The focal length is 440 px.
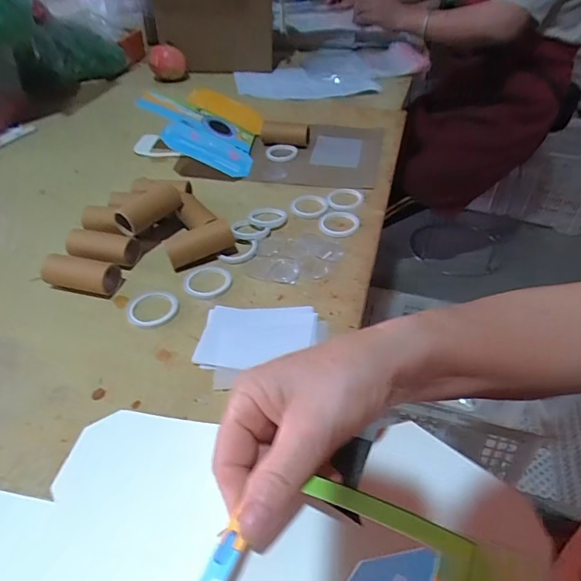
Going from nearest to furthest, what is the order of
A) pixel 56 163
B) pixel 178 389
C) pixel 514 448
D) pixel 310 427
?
1. pixel 310 427
2. pixel 178 389
3. pixel 514 448
4. pixel 56 163

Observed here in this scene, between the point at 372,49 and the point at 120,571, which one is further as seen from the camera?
the point at 372,49

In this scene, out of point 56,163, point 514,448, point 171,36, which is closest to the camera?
point 514,448

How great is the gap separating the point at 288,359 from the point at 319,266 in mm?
235

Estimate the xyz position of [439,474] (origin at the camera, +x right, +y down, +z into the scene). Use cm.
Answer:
(9.1, 11.3, 26.8)

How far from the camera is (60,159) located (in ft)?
2.19

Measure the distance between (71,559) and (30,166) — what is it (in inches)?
23.37

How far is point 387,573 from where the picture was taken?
0.626 feet

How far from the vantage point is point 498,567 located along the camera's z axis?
0.628 ft

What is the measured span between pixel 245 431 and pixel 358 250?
0.30 m

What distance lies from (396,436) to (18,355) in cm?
33.6

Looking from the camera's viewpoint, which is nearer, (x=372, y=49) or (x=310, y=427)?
(x=310, y=427)

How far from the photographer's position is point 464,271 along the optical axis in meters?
1.67

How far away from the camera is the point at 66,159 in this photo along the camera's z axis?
66.7 cm

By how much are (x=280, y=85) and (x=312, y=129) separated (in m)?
0.29

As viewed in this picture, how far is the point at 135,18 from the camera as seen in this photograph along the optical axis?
3.511 ft

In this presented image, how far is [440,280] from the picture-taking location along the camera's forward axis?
162.9 cm

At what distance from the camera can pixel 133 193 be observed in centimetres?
54.2

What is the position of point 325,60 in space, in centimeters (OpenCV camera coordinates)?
(8.7, -56.4, 107.7)

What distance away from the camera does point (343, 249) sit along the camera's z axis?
0.49 meters

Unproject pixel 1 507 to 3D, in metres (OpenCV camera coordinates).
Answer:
(-0.192, 0.144, 0.292)

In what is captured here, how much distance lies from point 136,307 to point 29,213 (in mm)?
262

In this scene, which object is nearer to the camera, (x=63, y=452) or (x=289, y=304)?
(x=63, y=452)
